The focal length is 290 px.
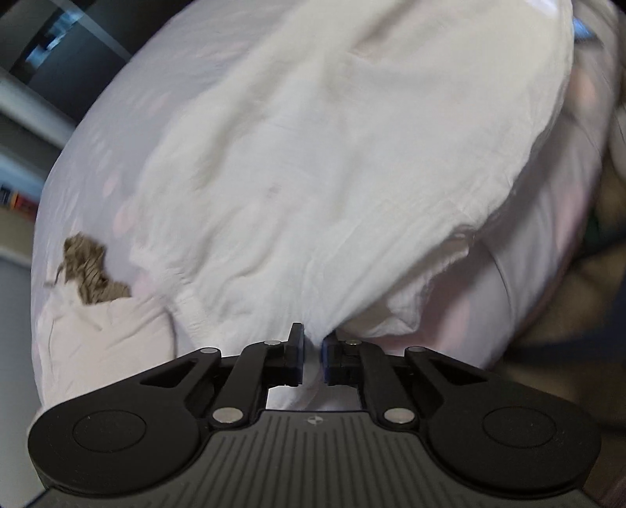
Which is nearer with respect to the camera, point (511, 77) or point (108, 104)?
point (511, 77)

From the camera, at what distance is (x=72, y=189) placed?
2.037ft

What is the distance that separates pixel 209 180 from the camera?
0.940ft

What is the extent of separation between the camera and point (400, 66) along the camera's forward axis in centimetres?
24.9

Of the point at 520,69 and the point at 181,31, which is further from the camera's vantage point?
the point at 181,31

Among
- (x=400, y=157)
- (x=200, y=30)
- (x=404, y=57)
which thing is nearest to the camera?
(x=400, y=157)

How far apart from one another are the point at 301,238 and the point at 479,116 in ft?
0.608

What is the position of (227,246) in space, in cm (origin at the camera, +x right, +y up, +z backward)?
(-8.1, 1.3, -25.8)

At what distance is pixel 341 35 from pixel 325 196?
0.246m

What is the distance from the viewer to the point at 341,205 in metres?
0.226

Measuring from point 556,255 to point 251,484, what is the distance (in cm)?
24.2

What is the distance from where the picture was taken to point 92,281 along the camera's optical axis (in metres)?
0.315

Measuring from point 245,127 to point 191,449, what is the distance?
0.308 metres

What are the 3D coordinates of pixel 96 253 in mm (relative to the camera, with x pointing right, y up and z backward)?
(-338, 12, -356)

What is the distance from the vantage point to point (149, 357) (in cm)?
24.3

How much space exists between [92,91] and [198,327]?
8.326ft

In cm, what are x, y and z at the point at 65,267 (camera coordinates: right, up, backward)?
(-43.3, -1.1, -36.5)

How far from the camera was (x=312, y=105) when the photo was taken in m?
0.268

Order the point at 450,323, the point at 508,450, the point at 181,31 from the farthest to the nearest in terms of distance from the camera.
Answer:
1. the point at 181,31
2. the point at 450,323
3. the point at 508,450

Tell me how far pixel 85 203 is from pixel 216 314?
20.87 inches

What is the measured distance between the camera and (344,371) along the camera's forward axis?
9.9 centimetres

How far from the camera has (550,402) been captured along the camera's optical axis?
0.169 feet

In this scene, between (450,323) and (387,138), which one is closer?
(450,323)
